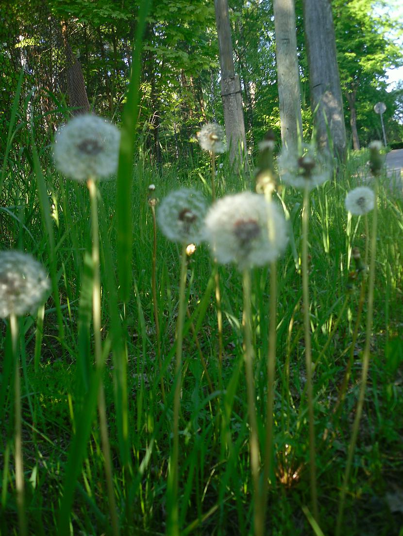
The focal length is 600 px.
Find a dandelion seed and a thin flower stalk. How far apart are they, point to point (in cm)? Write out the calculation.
Dandelion seed: pixel (245, 230), depth ~ 35.8 cm
Thin flower stalk: pixel (272, 320), depth ~ 38.6 cm
Offset across the image ~ 5.9 cm
Depth offset = 38.6 - 35.8 = 2.8 cm
Distance = sqrt(offset across the image**2 + depth offset**2) = sqrt(5.9**2 + 2.8**2) = 6.5 cm
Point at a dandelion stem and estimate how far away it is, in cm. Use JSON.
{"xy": [307, 350], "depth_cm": 42.8}
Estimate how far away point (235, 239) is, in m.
0.360
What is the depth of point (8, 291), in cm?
39.1
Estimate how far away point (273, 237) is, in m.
0.355
